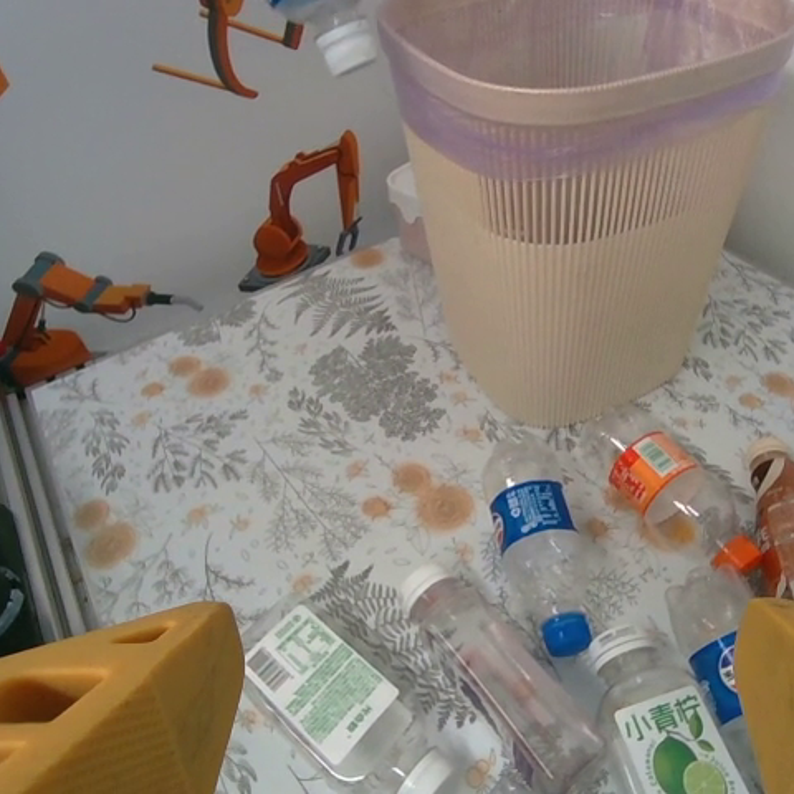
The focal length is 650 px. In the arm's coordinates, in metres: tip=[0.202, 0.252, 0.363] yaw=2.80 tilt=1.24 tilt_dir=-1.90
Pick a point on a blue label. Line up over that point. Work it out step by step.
Blue label: pixel (528, 508)
Where the gripper would land: below the picture
Gap right in the picture: about 0.017 m
Gap up in the picture: about 0.223 m
Picture right, in the arm's axes = (cos(yaw), sin(yaw)) = (cos(2.80), sin(2.80)) = (-0.942, 0.335)
Picture up, in the arm's axes = (-sin(yaw), cos(yaw)) = (-0.335, -0.942)
Move = gap right * picture right + gap up * picture up = 0.017 * (-0.942, 0.335) + 0.223 * (-0.335, -0.942) = (-0.091, -0.204) m
Target = tip + move = (0.202, 0.252) + (-0.091, -0.204) = (0.111, 0.048) m
Length of the move = sqrt((-0.091)^2 + (-0.204)^2) = 0.223 m
Already lined up (within 0.02 m)? 0.223 >= 0.02, so no
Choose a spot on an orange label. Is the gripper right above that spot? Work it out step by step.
Orange label: pixel (654, 459)
Where the gripper would land: below the picture
Gap right in the picture: about 0.109 m
Gap up in the picture: about 0.260 m
Picture right, in the arm's axes = (cos(yaw), sin(yaw)) = (cos(2.80), sin(2.80)) = (-0.942, 0.335)
Picture up, in the arm's axes = (-sin(yaw), cos(yaw)) = (-0.335, -0.942)
Move = gap right * picture right + gap up * picture up = 0.109 * (-0.942, 0.335) + 0.260 * (-0.335, -0.942) = (-0.190, -0.208) m
Target = tip + move = (0.202, 0.252) + (-0.190, -0.208) = (0.012, 0.044) m
Length of the move = sqrt((-0.190)^2 + (-0.208)^2) = 0.282 m
Lined up (within 0.02 m)? 0.282 >= 0.02, so no
